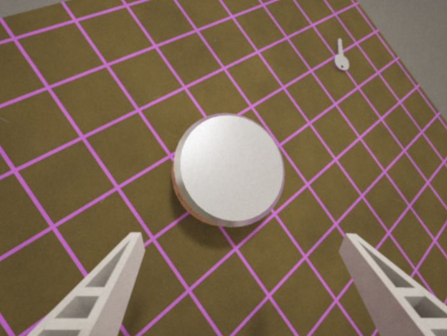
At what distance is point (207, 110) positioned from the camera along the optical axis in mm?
200

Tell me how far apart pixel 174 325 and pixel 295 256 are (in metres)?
0.109

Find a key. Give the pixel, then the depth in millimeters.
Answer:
(339, 58), 260 millimeters

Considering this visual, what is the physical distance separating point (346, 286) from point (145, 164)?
206 millimetres

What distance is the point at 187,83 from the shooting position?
7.88 inches

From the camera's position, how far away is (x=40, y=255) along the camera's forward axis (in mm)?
143

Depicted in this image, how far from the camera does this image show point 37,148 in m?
0.156

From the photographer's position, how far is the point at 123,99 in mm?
181

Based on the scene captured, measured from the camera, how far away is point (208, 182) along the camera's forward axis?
14.9 cm

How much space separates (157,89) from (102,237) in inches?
4.91

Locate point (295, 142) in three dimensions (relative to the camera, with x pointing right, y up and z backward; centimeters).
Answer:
(7.3, 2.5, -21.9)

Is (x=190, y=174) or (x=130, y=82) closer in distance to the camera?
(x=190, y=174)

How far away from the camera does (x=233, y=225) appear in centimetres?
15.0

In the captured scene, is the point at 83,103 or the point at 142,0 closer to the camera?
the point at 83,103

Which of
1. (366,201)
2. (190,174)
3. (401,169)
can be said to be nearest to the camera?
(190,174)

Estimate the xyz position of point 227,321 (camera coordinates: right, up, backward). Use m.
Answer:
(0.003, -0.115, -0.165)

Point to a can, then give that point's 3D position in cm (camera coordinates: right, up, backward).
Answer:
(228,171), at (0.3, -0.2, -15.5)

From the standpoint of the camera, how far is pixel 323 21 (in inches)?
10.67

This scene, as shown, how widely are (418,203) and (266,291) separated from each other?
0.678 feet
